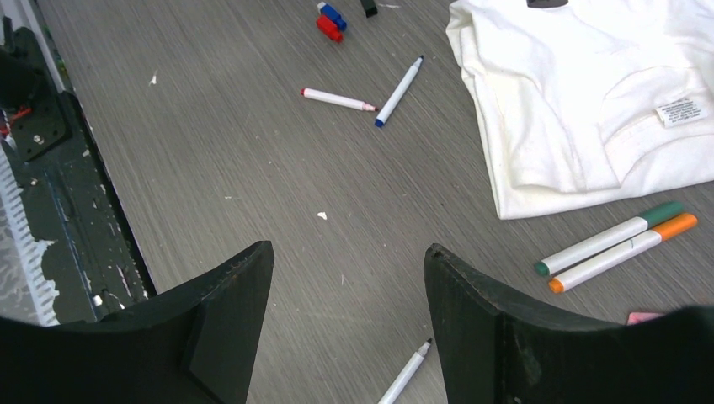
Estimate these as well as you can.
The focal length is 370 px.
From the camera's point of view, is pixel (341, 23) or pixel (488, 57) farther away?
Pixel (341, 23).
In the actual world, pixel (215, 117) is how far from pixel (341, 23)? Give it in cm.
About 17.2 cm.
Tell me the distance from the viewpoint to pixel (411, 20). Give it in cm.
About 38.5 cm.
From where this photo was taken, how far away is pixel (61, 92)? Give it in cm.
About 46.5 cm.
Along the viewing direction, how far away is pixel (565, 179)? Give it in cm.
About 29.6 cm.
